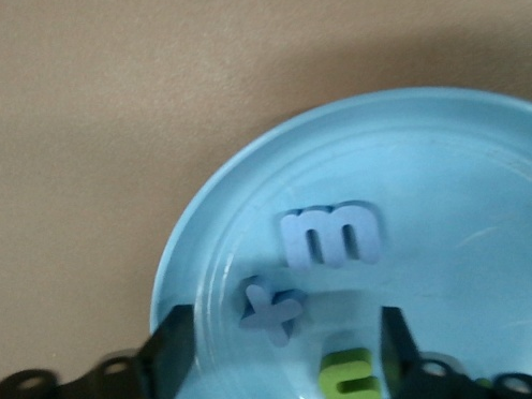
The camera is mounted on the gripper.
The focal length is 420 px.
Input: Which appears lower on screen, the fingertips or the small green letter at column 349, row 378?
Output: The small green letter at column 349, row 378.
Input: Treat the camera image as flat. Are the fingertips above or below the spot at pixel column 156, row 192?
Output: Below.
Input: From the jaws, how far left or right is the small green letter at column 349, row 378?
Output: Right by 2.5cm.
